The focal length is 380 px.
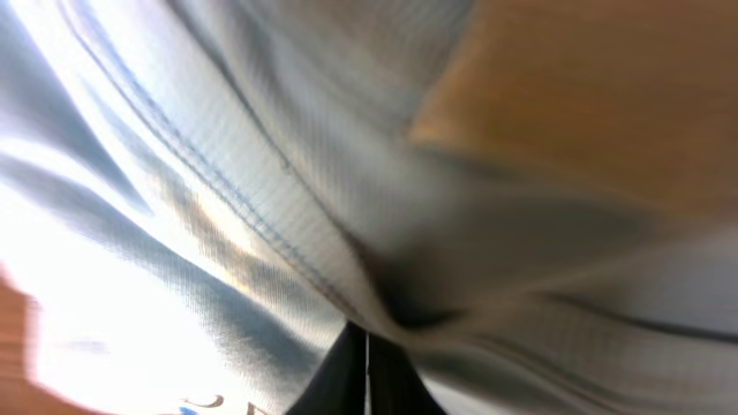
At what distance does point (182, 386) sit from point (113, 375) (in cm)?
4.9

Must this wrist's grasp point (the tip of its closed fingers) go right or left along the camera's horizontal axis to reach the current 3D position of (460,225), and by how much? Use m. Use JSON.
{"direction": "right", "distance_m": 0.025}

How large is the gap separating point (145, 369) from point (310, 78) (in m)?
0.17

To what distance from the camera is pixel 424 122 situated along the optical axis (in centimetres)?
8.7

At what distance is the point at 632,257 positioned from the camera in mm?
88

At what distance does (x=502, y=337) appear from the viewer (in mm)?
112

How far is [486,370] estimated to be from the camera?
0.394 ft

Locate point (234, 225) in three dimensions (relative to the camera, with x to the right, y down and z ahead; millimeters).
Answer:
(-41, 6, 118)

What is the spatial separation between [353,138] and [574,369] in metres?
0.09

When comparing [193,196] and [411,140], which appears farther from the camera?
[193,196]

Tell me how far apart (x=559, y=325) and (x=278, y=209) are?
0.284ft

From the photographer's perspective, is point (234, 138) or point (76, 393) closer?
point (234, 138)

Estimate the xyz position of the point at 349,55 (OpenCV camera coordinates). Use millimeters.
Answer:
(-4, -34, 85)

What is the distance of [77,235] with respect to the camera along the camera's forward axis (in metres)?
0.15

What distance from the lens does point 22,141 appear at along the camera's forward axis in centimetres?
13.2

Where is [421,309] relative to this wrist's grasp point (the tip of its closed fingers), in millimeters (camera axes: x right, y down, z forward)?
(17, -3, 21)

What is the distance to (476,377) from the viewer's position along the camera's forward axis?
0.12m

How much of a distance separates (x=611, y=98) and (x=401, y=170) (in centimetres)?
4.7

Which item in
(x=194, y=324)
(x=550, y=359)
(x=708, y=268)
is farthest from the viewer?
(x=194, y=324)

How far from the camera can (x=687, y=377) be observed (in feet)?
0.33

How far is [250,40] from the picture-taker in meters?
0.09

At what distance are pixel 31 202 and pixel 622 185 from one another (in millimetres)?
198

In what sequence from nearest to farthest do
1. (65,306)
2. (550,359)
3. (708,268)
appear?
(708,268) < (550,359) < (65,306)

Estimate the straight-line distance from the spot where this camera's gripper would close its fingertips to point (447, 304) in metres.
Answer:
0.03

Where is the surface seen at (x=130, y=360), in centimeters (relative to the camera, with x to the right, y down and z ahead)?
(-11.5, 7.6, 18.1)

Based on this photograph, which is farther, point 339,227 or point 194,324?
point 194,324

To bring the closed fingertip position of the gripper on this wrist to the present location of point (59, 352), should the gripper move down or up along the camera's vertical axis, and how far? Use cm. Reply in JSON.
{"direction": "down", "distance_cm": 4.6}
